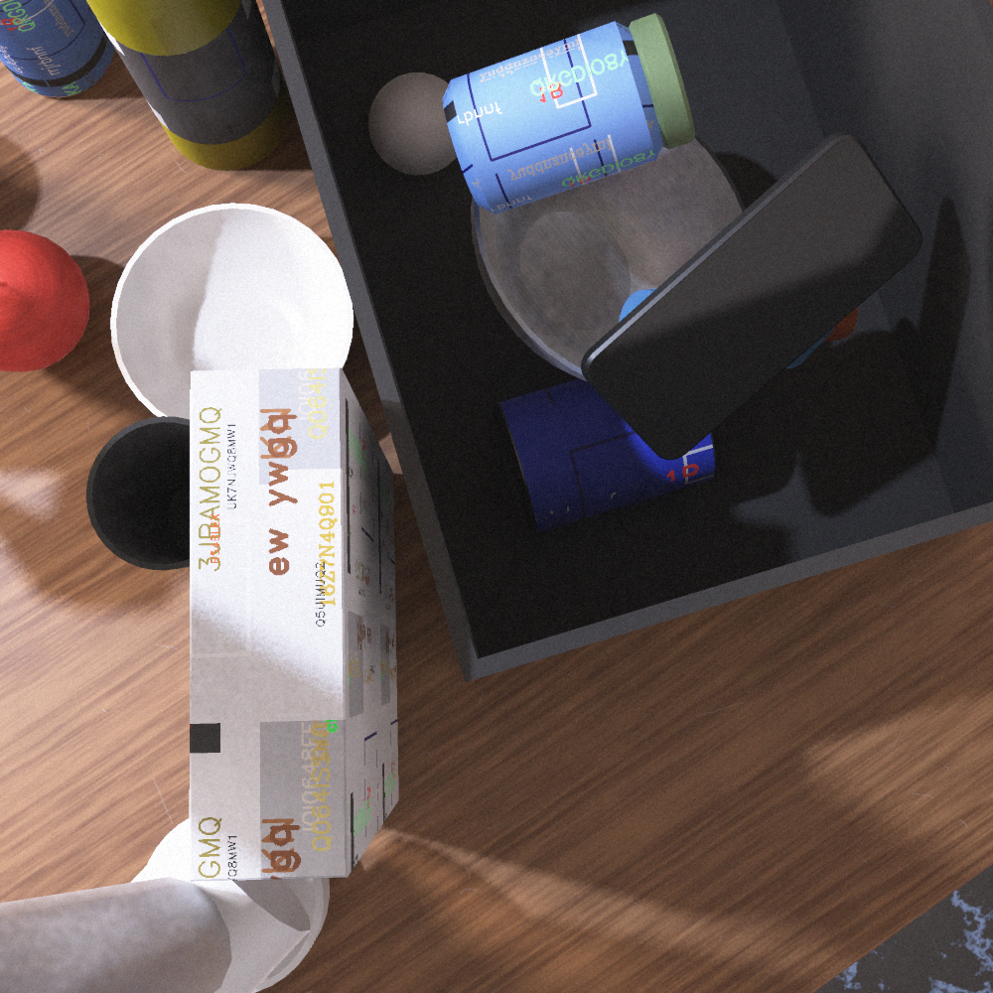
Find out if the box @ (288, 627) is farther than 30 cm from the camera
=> yep
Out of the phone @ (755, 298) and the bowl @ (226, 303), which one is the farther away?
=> That's the bowl.
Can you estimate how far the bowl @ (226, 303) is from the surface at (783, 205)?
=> About 34.2 cm, straight-line.
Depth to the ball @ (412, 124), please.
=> Somewhere near 73.4 cm.
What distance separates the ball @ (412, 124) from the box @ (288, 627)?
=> Around 35.8 cm.
